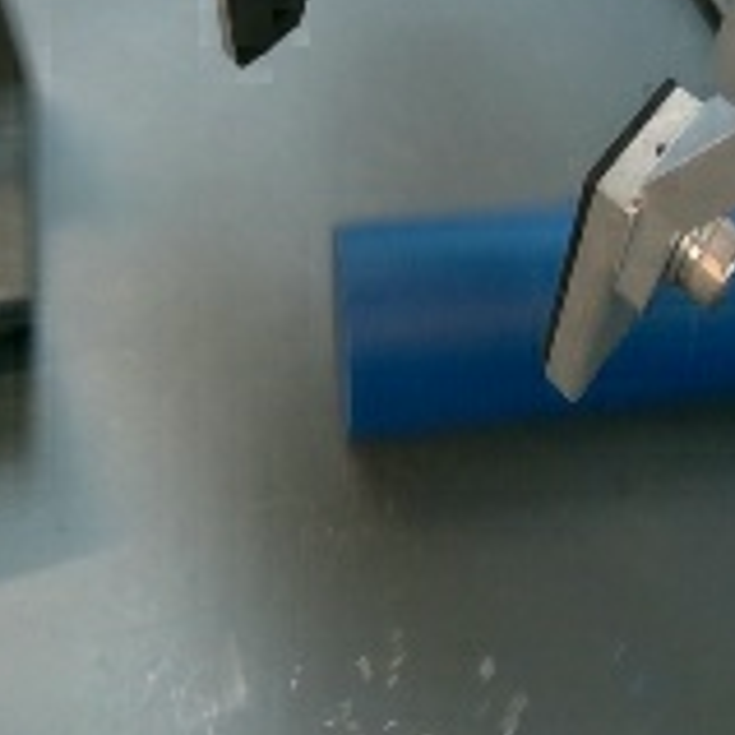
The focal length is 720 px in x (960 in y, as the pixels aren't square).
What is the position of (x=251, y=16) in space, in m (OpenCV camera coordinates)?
(-0.026, -0.060, 0.161)

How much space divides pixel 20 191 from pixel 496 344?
14.4 centimetres

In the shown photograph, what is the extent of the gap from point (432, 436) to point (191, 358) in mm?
67

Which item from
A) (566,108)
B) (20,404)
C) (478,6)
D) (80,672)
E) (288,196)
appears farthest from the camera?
(478,6)

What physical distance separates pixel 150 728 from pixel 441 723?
0.063 metres

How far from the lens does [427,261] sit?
164 millimetres

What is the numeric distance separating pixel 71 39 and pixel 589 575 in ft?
0.709

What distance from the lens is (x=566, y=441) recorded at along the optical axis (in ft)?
0.633

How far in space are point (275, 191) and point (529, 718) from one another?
135mm

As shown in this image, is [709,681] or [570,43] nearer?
[709,681]

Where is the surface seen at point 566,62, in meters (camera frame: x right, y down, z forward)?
(0.073, -0.084, 0.260)

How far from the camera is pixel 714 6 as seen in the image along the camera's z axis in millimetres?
279

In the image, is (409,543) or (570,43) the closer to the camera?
(409,543)

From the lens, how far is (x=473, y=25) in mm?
266

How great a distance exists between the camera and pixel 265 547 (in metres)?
0.177

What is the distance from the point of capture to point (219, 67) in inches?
9.81

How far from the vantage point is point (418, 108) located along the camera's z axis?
9.64 inches

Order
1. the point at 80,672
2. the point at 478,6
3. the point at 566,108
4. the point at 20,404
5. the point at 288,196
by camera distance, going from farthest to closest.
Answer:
the point at 478,6, the point at 566,108, the point at 288,196, the point at 20,404, the point at 80,672

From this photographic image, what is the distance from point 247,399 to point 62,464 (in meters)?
0.048

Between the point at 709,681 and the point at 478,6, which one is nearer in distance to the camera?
the point at 709,681

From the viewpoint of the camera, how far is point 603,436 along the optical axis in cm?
19.4

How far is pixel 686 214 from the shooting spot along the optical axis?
0.328 ft

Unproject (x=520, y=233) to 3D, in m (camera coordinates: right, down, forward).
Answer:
(0.036, -0.024, 0.170)
